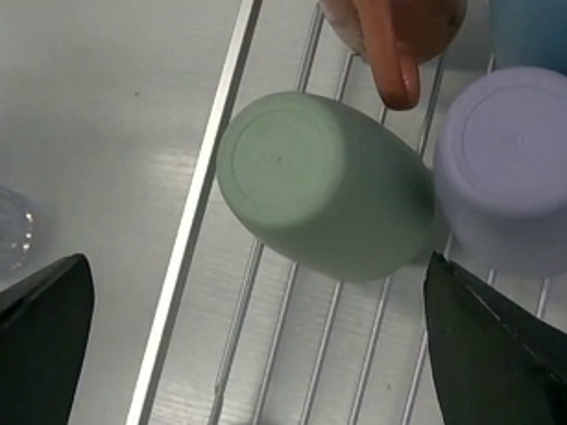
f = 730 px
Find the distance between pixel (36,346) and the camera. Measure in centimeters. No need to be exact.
12
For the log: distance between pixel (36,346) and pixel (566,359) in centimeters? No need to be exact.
8
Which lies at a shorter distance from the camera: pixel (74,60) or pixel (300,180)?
pixel (300,180)
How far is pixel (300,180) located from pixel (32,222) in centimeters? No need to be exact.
29
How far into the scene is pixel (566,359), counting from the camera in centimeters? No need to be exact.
9
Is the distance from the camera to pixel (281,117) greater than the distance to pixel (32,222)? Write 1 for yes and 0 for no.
0
